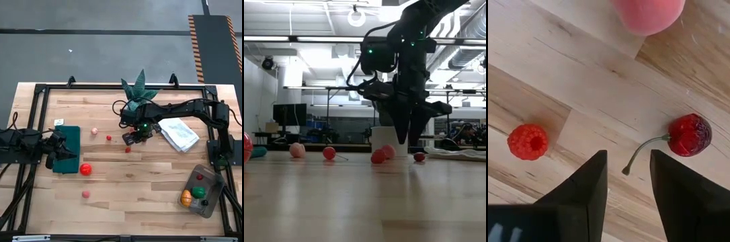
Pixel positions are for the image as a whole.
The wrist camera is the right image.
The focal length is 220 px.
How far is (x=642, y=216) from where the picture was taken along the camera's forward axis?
0.549 ft

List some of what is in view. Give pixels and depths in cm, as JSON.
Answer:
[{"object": "raspberry", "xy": [527, 142], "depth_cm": 13.0}, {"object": "pink fruit", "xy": [648, 10], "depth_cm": 8.5}, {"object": "dark red cherry", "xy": [689, 135], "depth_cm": 12.1}]

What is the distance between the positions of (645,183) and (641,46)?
9.2 cm

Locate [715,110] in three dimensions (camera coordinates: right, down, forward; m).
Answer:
(0.061, -0.006, 0.125)

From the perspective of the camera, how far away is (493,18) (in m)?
0.121

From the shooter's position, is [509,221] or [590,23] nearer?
[509,221]

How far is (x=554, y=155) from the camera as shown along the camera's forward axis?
155mm

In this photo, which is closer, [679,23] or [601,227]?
[601,227]

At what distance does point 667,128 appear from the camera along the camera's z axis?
134 millimetres

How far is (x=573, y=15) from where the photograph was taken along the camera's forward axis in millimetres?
114

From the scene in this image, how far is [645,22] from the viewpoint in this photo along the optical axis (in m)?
0.090

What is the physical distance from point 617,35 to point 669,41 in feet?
0.091

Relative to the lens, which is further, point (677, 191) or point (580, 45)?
point (580, 45)

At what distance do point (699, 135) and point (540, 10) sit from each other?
11.0 cm

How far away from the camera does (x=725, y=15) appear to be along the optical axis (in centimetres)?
10.4

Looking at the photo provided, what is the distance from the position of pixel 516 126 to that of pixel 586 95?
2.20 inches

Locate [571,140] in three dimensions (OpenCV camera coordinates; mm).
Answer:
(-25, 13, 147)

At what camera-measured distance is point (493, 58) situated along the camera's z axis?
0.131 m
